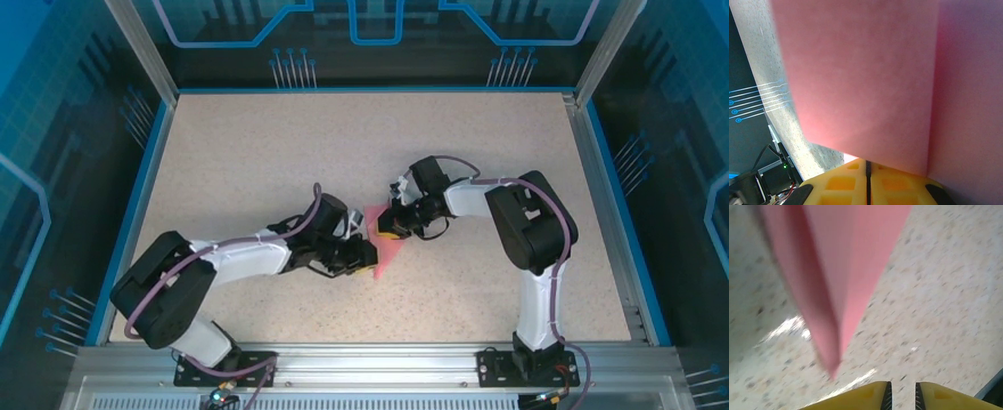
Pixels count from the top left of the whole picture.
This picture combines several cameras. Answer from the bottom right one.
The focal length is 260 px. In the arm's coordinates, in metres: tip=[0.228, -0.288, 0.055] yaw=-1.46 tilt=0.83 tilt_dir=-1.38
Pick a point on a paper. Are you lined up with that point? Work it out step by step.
Paper: pixel (841, 240)
Going straight down, the gripper lands at: (827, 340)
Gap right in the picture ≈ 0.013 m
Gap up in the picture ≈ 0.047 m
Picture right, in the arm's axes = (cos(yaw), sin(yaw)) = (cos(-1.46), sin(-1.46)) = (0.111, -0.994)
Picture up, in the arm's axes = (-sin(yaw), cos(yaw)) = (0.994, 0.111)
Move = gap right · picture right + gap up · picture up = 0.013 · (0.111, -0.994) + 0.047 · (0.994, 0.111) = (0.048, -0.008) m
Target = tip + move = (0.228, -0.288) + (0.048, -0.008) = (0.276, -0.296) m
Distance to move = √(0.048² + (-0.008)²) = 0.049 m
Lined up (within 0.02 m)? 0.049 ≥ 0.02, so no
